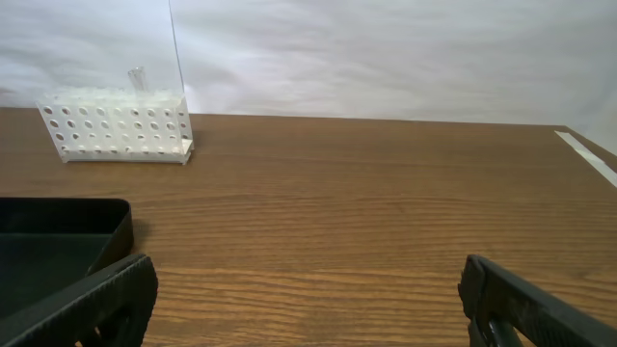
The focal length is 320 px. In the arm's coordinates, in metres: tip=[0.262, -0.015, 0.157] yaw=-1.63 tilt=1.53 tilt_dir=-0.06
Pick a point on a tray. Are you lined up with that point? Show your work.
Tray: pixel (65, 235)
Spot straight below the gripper: below the picture
Error right in the picture ≈ -0.255 m
Error up in the picture ≈ 0.177 m
Picture right, in the arm's axes = (cos(yaw), sin(yaw)) = (cos(-1.63), sin(-1.63)) = (-0.059, -0.998)
Picture up, in the arm's axes = (-sin(yaw), cos(yaw)) = (0.998, -0.059)
Move = error right × picture right + error up × picture up = -0.255 × (-0.059, -0.998) + 0.177 × (0.998, -0.059) = (0.192, 0.244) m
New position = tip + move = (0.262, -0.015) + (0.192, 0.244) = (0.454, 0.229) m
Distance to move = √(0.192² + 0.244²) = 0.310 m
Lined up (within 0.02 m)? 0.310 ≥ 0.02, so no
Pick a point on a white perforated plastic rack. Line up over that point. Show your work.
White perforated plastic rack: pixel (110, 124)
Spot straight below the gripper: below the picture
Error right in the picture ≈ -0.273 m
Error up in the picture ≈ 0.329 m
Picture right, in the arm's axes = (cos(yaw), sin(yaw)) = (cos(-1.63), sin(-1.63)) = (-0.059, -0.998)
Picture up, in the arm's axes = (-sin(yaw), cos(yaw)) = (0.998, -0.059)
Move = error right × picture right + error up × picture up = -0.273 × (-0.059, -0.998) + 0.329 × (0.998, -0.059) = (0.344, 0.253) m
New position = tip + move = (0.262, -0.015) + (0.344, 0.253) = (0.606, 0.238) m
Distance to move = √(0.344² + 0.253²) = 0.427 m
Lined up to begin with (within 0.02 m)? 0.427 ≥ 0.02, so no
